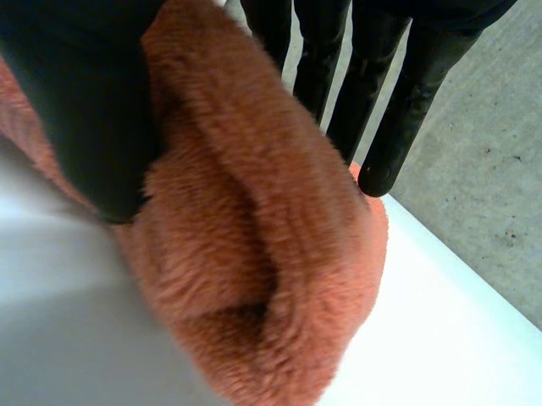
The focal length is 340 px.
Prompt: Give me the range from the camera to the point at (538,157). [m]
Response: Roughly 0.48 m from the viewpoint.

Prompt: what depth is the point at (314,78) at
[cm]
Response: Around 14 cm.

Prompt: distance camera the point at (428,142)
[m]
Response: Its depth is about 0.57 m.

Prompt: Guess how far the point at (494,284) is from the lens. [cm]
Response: Close to 51 cm.

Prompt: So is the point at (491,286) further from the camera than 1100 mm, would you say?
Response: nope

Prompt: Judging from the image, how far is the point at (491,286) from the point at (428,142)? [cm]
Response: Straight line: 25 cm.

